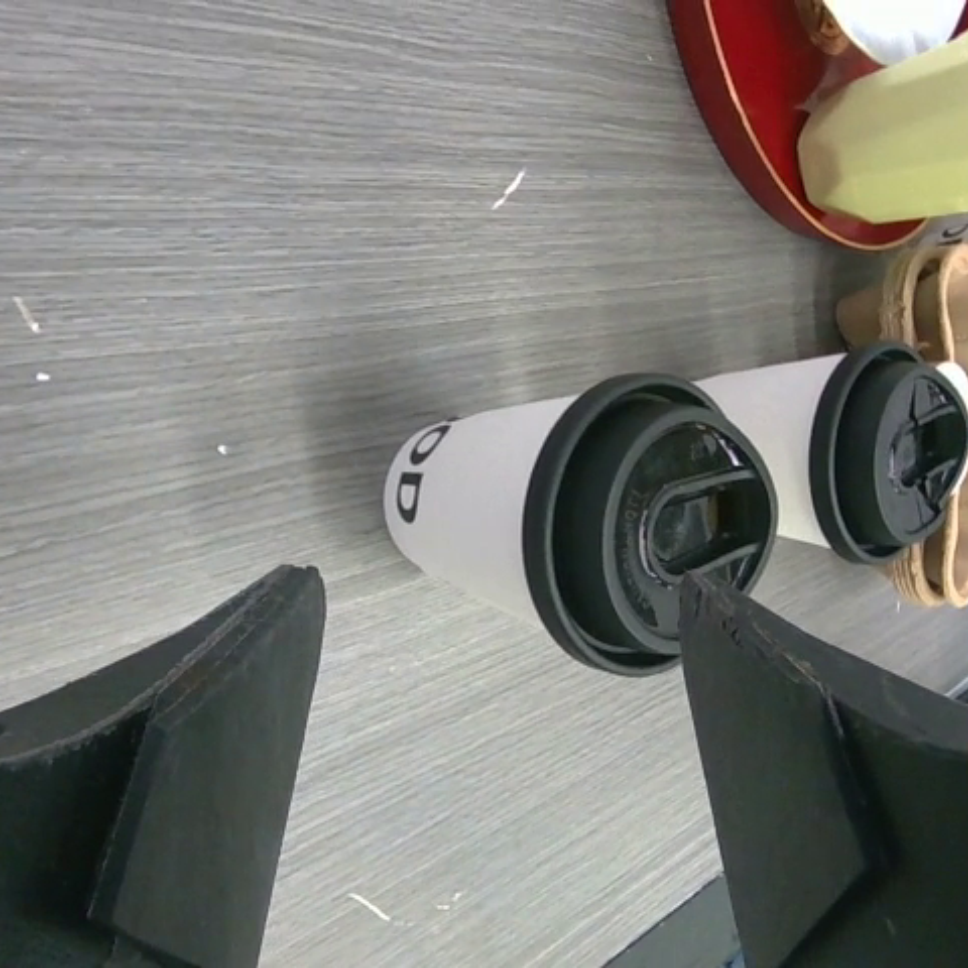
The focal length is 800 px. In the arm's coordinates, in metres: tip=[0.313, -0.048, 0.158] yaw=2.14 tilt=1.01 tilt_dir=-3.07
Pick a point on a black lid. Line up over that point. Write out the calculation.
Black lid: at (892, 434)
Spot straight below the gripper: (236, 528)
Offset right in the picture: about 0.202 m
Offset up in the picture: about 0.031 m
Picture right, in the arm's axes = (cos(yaw), sin(yaw)) = (cos(2.14), sin(2.14)) = (-0.539, 0.842)
Picture up, in the arm's axes = (-sin(yaw), cos(yaw)) = (-0.842, -0.539)
Move = offset right * picture right + offset up * picture up = 0.202 * (-0.539, 0.842) + 0.031 * (-0.842, -0.539) = (-0.135, 0.153) m
Goal = tip + move = (0.313, -0.048) + (-0.135, 0.153) = (0.178, 0.105) m
Distance to move = sqrt((-0.135)^2 + 0.153^2) = 0.204 m
Lined up already (within 0.02 m)? 0.204 >= 0.02, so no
